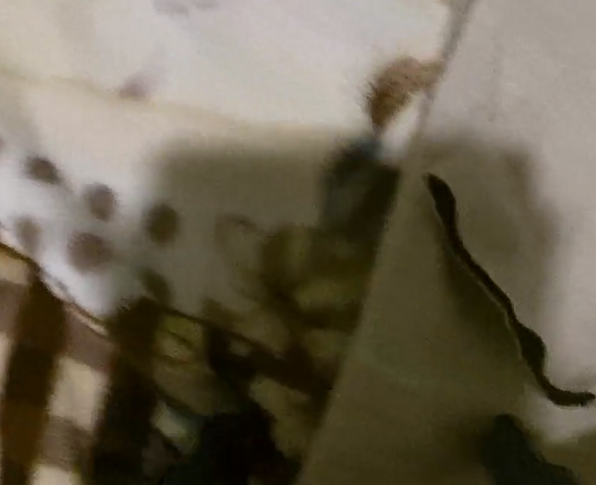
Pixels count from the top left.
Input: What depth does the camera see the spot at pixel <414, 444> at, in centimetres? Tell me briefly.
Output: From the lens, the spot at pixel <414, 444> is about 10.0 cm away.
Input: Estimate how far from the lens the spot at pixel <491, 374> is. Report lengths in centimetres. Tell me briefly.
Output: The camera sees the spot at pixel <491, 374> at a depth of 10.2 cm.
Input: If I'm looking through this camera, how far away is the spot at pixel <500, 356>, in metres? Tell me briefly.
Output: In camera coordinates, the spot at pixel <500, 356> has a depth of 0.103 m.
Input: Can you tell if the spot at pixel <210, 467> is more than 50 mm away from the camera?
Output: Yes.
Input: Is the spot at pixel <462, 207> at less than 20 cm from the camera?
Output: Yes.
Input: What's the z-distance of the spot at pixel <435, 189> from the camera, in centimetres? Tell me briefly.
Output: Looking through the camera, the spot at pixel <435, 189> is about 10.3 cm away.
